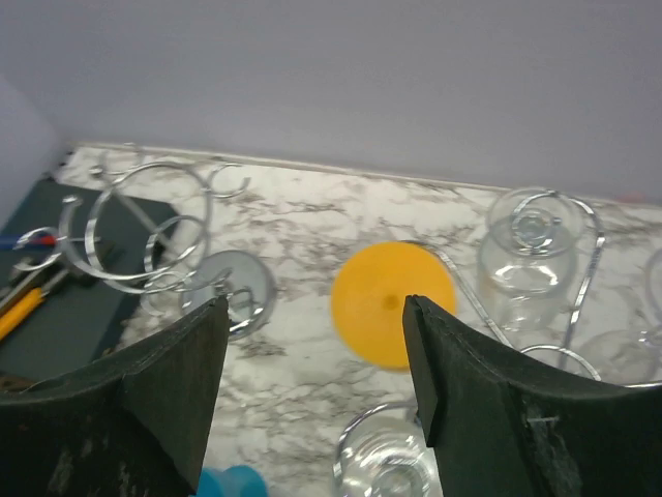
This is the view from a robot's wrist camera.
Calculate the distance from pixel (481, 446) to pixel (30, 195). (Unit: cm)
Answer: About 87.6cm, straight-line.
Calculate the distance from pixel (44, 393) to pixel (139, 158). (Unit: cm)
Answer: About 83.0cm, straight-line.
Calculate the distance from pixel (110, 85) to pixel (377, 421). (Unit: cm)
Answer: About 68.7cm, straight-line.
What's the distance to pixel (85, 45) from the camera position in cm?
Answer: Depth: 61.5cm.
Depth of pixel (30, 195) from the viewer in cm?
Answer: Roughly 72.0cm.
distance camera pixel (481, 446)
(Unit: cm)
Answer: Depth: 7.1cm.
Which one is closer up, pixel (110, 85) or pixel (139, 158)?
Answer: Pixel (110, 85), by the look of it.
depth check: pixel (44, 393) vs pixel (377, 421), which is farther
Answer: My answer is pixel (377, 421).
